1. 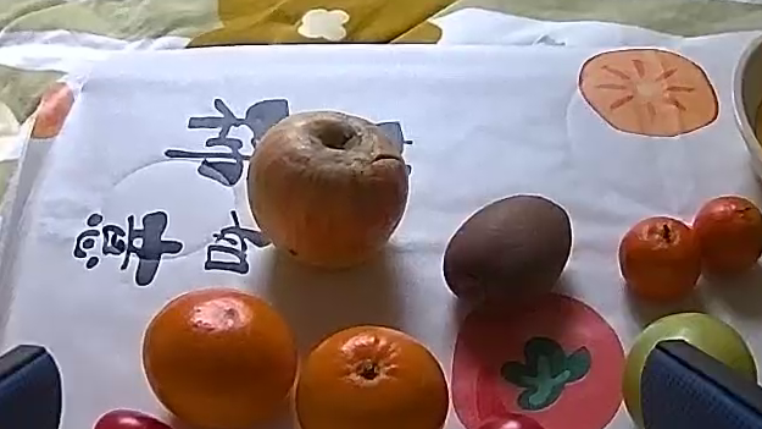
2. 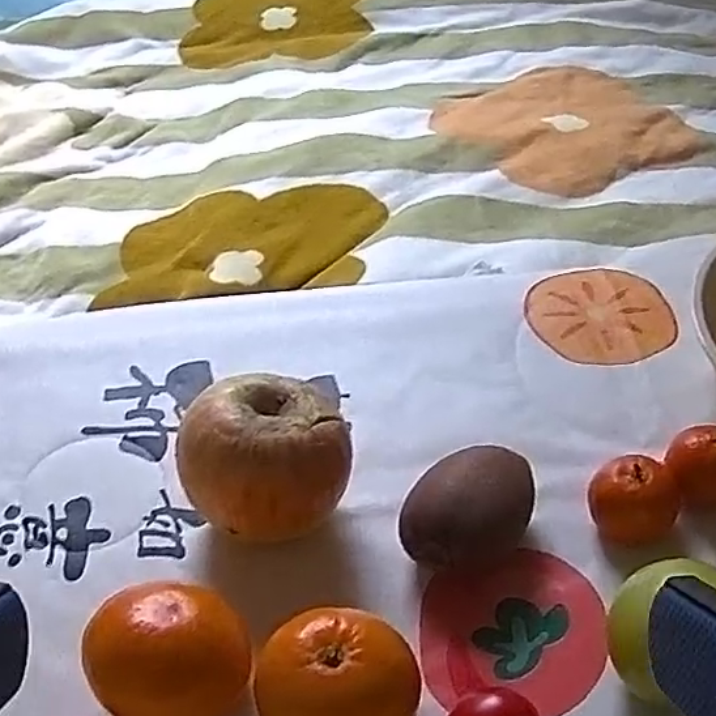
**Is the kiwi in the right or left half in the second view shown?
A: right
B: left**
A

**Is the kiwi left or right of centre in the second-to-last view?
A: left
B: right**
B

